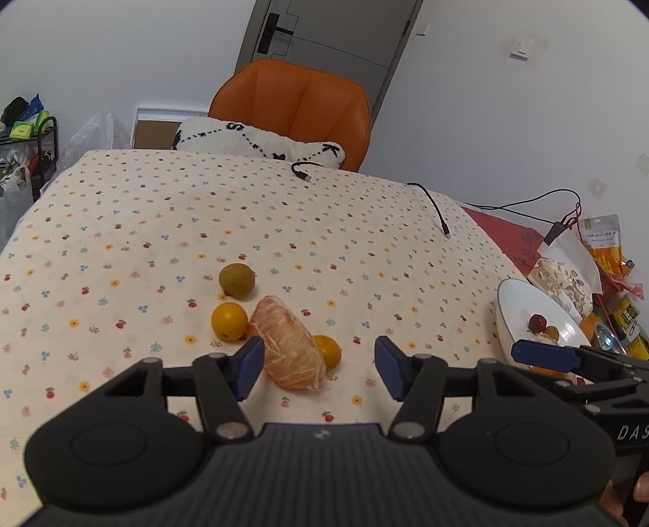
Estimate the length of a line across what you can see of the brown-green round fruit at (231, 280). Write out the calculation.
True span ≈ 2.8 cm
Endpoints: (218, 280), (255, 280)
Span in the image = 255 − 218 = 37 px
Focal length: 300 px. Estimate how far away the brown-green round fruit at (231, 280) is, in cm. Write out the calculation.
Depth = focal length × true span / span in the image = 300 × 2.8 / 37 = 22.7 cm
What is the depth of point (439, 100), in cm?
120.8
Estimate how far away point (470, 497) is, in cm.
3.7
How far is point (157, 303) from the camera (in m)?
0.20
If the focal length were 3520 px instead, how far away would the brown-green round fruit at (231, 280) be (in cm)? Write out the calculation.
Depth = focal length × true span / span in the image = 3520 × 2.8 / 37 = 266.4 cm
